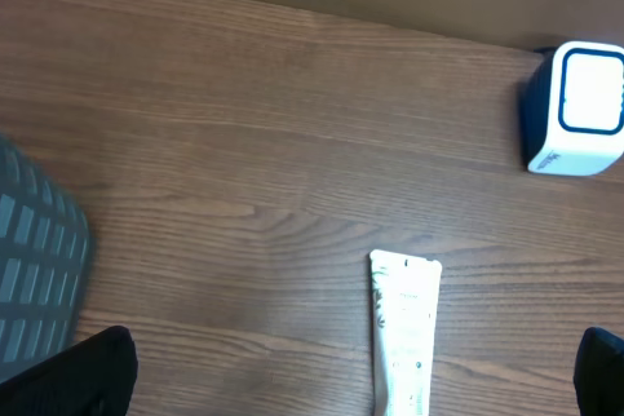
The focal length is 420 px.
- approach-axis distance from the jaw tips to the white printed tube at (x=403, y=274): 276 millimetres
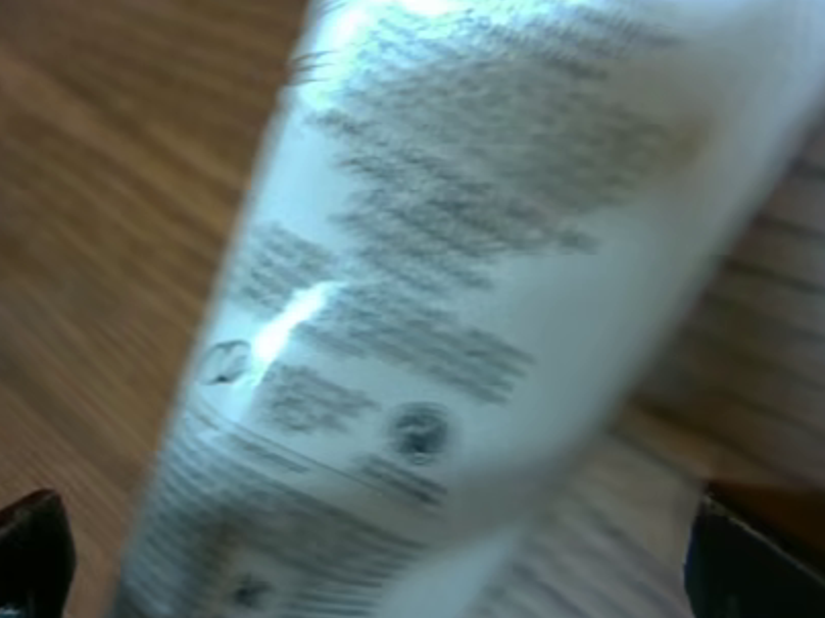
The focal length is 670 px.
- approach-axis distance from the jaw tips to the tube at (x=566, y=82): 13 millimetres
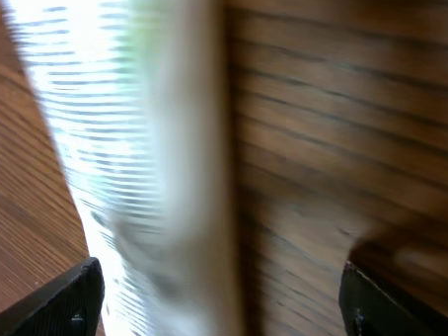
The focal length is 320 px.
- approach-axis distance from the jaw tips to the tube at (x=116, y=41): 33 millimetres
